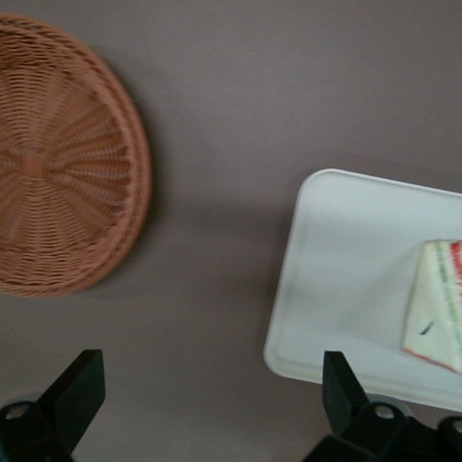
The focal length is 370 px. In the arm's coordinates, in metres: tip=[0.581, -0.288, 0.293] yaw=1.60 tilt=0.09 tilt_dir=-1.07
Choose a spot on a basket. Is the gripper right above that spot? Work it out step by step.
Basket: at (43, 172)
Going straight down, the gripper lands at: (252, 229)
Error right in the image ≈ -0.243 m
Error up in the image ≈ 0.070 m
Image right, in the arm's axes = (cos(yaw), sin(yaw)) = (cos(1.60), sin(1.60)) = (-0.029, 1.000)
Image up, in the arm's axes = (-sin(yaw), cos(yaw)) = (-1.000, -0.029)
Move = error right × image right + error up × image up = -0.243 × (-0.029, 1.000) + 0.070 × (-1.000, -0.029) = (-0.063, -0.245) m
Target = tip + move = (0.581, -0.288) + (-0.063, -0.245) = (0.518, -0.533) m
Length of the move = √((-0.063)² + (-0.245)²) = 0.253 m
Lined up (within 0.02 m)? 0.253 ≥ 0.02, so no
